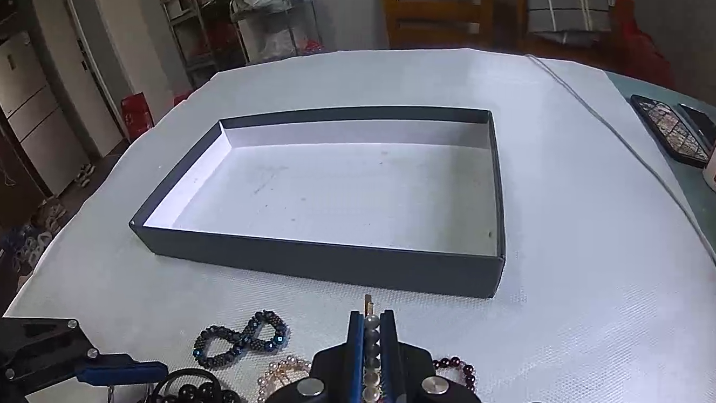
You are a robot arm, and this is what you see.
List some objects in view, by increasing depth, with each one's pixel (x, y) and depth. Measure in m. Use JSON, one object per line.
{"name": "black bead hair tie", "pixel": [468, 371], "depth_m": 0.163}
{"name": "black bead hair tie", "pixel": [246, 339], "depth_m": 0.189}
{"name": "gray open box", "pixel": [404, 198], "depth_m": 0.261}
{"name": "white plastic bag", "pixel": [278, 44], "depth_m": 1.047}

